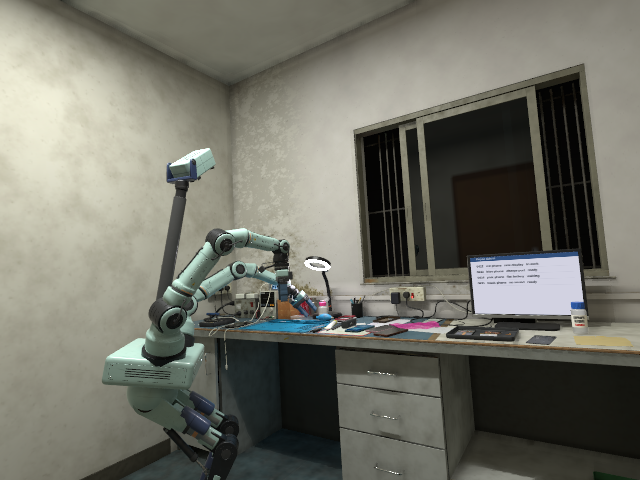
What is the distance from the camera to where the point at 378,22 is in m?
2.22

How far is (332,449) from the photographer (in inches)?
84.81

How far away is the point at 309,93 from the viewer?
2.48m

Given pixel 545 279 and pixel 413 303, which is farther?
pixel 413 303

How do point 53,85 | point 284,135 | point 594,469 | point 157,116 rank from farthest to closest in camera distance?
point 284,135 → point 157,116 → point 53,85 → point 594,469

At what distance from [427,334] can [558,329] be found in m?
0.50

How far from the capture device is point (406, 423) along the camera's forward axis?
149.8cm

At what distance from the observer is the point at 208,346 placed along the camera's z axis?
2.11m

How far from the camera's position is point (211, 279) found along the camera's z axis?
177.3 centimetres

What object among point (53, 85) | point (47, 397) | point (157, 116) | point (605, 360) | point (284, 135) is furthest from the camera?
point (284, 135)

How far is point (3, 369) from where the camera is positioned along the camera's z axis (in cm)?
161.1

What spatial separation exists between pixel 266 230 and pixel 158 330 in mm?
1417

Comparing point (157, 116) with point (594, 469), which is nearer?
point (594, 469)

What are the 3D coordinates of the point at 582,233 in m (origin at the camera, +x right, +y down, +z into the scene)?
(1.923, -0.048, 2.689)

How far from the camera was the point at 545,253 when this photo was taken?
1.56 meters

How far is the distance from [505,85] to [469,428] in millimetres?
1675

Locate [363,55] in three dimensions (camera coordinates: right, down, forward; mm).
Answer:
(269, -1140, 2268)

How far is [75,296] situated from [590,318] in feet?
8.02

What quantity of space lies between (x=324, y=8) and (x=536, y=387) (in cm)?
227.4

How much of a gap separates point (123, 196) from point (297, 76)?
4.546ft

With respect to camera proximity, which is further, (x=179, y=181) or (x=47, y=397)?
(x=47, y=397)

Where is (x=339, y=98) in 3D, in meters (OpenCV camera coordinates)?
(0.125, -0.907, 2.353)

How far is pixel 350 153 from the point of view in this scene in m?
2.29
